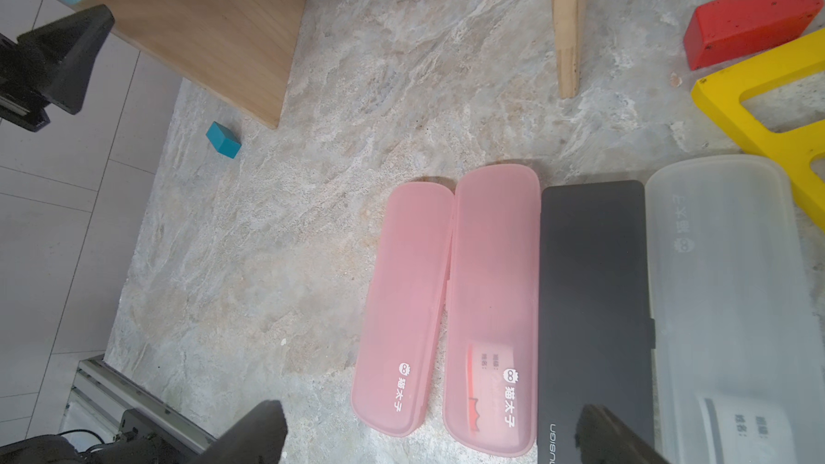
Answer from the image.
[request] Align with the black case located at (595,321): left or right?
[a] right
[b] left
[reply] a
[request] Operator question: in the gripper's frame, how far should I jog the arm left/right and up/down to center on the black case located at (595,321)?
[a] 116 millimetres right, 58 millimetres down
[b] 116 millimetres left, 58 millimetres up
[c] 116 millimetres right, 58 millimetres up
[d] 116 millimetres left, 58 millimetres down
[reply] a
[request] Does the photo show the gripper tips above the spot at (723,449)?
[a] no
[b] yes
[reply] b
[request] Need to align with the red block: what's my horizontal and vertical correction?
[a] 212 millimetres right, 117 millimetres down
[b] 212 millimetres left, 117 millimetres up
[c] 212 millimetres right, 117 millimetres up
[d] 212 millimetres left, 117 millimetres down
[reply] c
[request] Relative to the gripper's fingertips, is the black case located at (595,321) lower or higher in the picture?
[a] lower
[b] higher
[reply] b
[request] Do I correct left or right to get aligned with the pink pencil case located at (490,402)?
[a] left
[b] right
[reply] b
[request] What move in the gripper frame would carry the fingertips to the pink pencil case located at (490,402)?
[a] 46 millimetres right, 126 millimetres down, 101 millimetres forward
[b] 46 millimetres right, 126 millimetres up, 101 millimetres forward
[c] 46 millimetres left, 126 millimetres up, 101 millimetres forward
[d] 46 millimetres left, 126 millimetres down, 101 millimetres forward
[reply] a
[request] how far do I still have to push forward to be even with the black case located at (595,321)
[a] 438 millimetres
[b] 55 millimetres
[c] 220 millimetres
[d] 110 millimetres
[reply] d
